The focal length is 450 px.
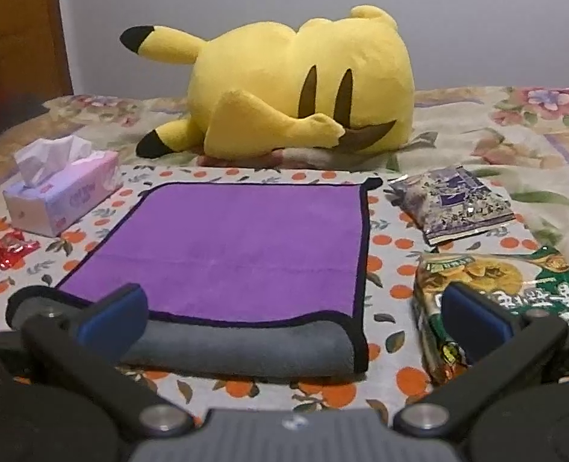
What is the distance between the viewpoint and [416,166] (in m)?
0.668

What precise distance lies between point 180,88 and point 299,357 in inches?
70.38

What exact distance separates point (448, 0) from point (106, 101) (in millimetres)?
1286

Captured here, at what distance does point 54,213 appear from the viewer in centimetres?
50.2

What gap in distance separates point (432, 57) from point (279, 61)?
1155mm

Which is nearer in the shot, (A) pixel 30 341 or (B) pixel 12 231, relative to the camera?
(A) pixel 30 341

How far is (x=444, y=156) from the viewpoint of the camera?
2.255 ft

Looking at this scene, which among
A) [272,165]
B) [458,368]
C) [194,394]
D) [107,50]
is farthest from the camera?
[107,50]

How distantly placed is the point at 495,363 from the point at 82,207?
57.4cm

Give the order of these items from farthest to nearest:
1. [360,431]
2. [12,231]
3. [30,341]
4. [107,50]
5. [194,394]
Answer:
1. [107,50]
2. [12,231]
3. [194,394]
4. [30,341]
5. [360,431]

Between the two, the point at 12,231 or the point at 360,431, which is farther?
the point at 12,231

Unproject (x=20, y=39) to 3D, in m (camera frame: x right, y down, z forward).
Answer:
(-1.159, -0.796, 1.558)

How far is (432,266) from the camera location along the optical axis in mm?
351

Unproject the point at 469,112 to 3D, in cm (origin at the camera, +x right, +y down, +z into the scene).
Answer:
(38.6, -24.1, 85.1)

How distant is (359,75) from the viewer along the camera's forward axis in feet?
2.099

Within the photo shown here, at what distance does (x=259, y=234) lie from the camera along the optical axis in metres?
0.492

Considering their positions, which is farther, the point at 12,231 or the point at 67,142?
the point at 67,142

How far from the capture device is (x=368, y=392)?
29.6 centimetres

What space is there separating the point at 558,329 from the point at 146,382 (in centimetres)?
30.0

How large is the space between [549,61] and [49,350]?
1.913m

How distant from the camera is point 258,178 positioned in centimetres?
62.9

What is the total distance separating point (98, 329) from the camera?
0.101 m

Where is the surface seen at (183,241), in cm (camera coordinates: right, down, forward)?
(-11.1, 1.3, 48.5)
